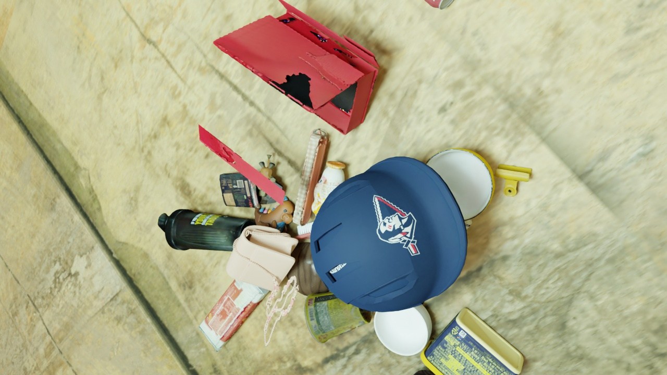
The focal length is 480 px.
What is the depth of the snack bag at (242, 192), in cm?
100.6
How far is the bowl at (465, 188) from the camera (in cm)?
77.9
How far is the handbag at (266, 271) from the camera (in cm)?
91.9
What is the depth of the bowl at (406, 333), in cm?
88.2
